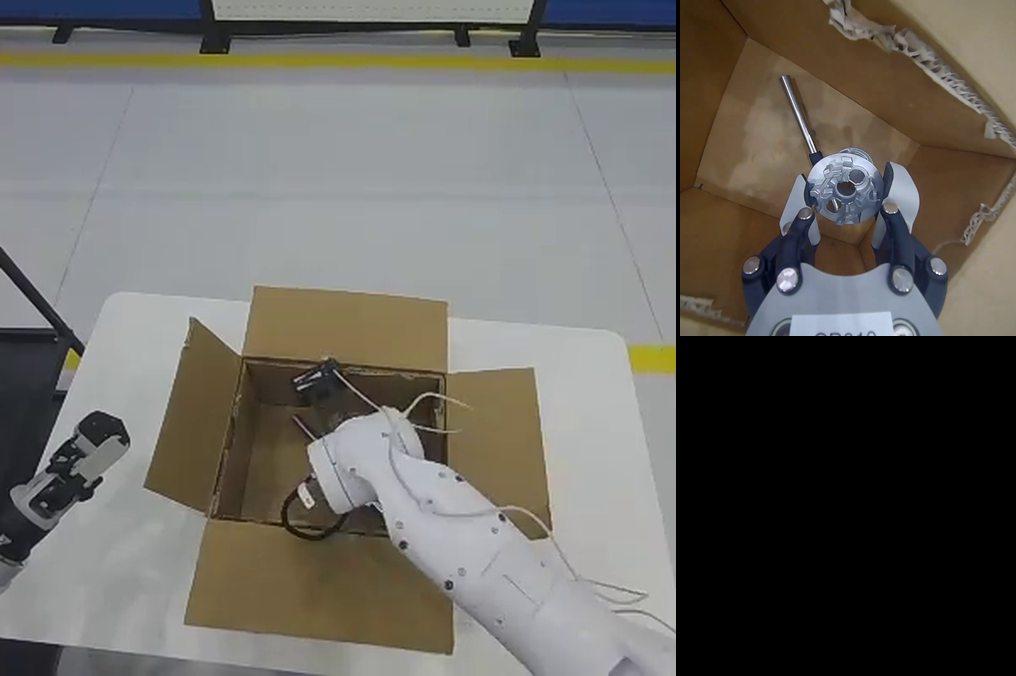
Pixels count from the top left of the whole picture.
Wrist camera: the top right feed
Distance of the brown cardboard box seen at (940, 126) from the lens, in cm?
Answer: I'd estimate 15.7 cm.
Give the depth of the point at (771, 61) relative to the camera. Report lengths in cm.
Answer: It's about 20.2 cm away.
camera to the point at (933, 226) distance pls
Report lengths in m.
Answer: Estimated at 0.177 m.
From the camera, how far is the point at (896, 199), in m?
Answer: Approximately 0.089 m.
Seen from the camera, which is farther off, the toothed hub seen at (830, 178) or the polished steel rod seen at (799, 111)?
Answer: The polished steel rod is more distant.
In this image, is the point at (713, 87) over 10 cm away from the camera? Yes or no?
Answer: Yes.
